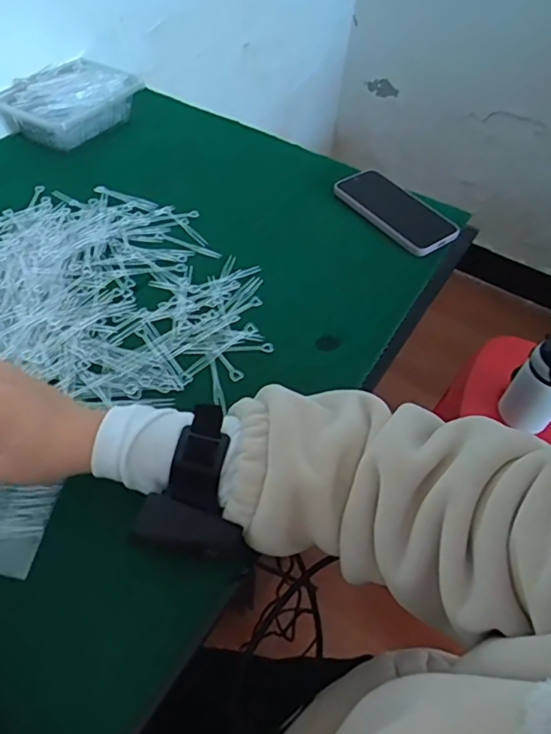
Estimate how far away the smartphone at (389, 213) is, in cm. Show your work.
Edge pixels: (343, 178), (443, 246)
Real size across the view ≈ 15.2 cm
Size in pixels = √((443 - 343)² + (246 - 178)²) = 121 px
Focal length ≈ 540 px
Depth = focal length · real size / size in pixels = 540 · 15.2 / 121 = 67.8 cm
